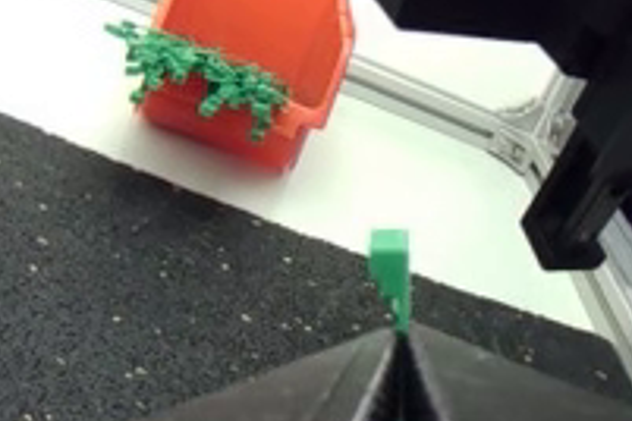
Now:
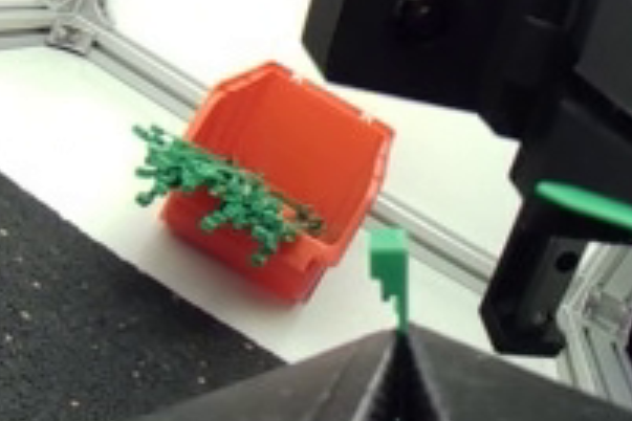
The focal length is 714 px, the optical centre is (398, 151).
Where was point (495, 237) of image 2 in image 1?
[454, 76]
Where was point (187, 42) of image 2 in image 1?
out of view
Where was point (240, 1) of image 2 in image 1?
out of view
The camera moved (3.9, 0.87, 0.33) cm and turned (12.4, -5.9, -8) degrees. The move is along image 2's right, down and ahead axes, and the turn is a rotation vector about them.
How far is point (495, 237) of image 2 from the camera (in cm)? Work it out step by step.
Match in image 1: (454, 76)
Lens distortion: small
Corrected for the turn = (454, 76) rotated by (-12.4, 5.9, 8) degrees = (528, 245)
Parallax in x = 528 - 495 = 33 px
Pixels from centre = 528 - 398 = 130 px
Depth = (focal length × move right - pixels from centre × move ahead) / parallax = (714 × 3.9 - 130 × 0.33) / 33 = (2784.6 - 42.9) / 33 = 2741.7 / 33 = 83.1 cm
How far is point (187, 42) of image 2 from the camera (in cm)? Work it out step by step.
Match in image 1: out of view, so can't triangulate
Estimated depth ≈ 82.2 cm
